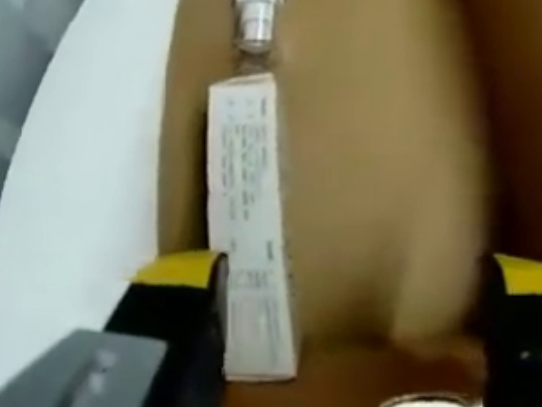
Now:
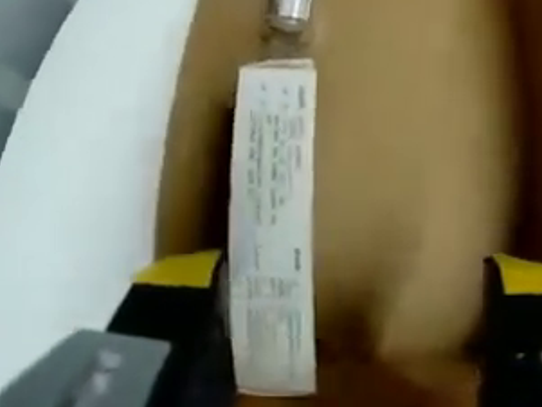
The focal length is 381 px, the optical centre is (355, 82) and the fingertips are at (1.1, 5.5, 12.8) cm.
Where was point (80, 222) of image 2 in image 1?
[82, 242]
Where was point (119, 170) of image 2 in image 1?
[115, 191]
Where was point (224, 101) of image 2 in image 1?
[200, 118]
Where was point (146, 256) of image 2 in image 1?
[147, 261]
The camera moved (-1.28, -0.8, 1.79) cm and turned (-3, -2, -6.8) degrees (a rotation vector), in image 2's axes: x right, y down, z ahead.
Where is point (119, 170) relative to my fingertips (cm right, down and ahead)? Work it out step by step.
Same point in image 1: (115, 191)
Lens distortion: too large to triangulate
Depth ≈ 17.6 cm
Right of the camera ≈ -12.9 cm
Down from the camera ≈ 4.8 cm
Offset = (right, down, depth) − fingertips = (-12.9, 4.8, 17.6) − (1.1, 5.5, 12.8) = (-14.0, -0.7, 4.8) cm
Between the fingers? no
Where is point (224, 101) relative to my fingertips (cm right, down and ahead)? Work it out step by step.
Same point in image 1: (200, 118)
Lens distortion: small
Corrected for the turn = (200, 118) rotated by (3, 2, 6.8) degrees = (214, 80)
Parallax in y = 80 − 101 = -21 px
Pixels from centre = 80 − 82 = -2 px
Depth = (focal length × move down − pixels from centre × move ahead) / parallax = (381 × (-0.8) − (-2) × 1.79) / (-21) = (-304.8 − (-3.58)) / (-21) = -301.22 / (-21) = 14.3 cm
Right of the camera ≈ -5.1 cm
Down from the camera ≈ 0.8 cm
Offset = (right, down, depth) − fingertips = (-5.1, 0.8, 14.3) − (1.1, 5.5, 12.8) = (-6.2, -4.7, 1.5) cm
Between the fingers? no
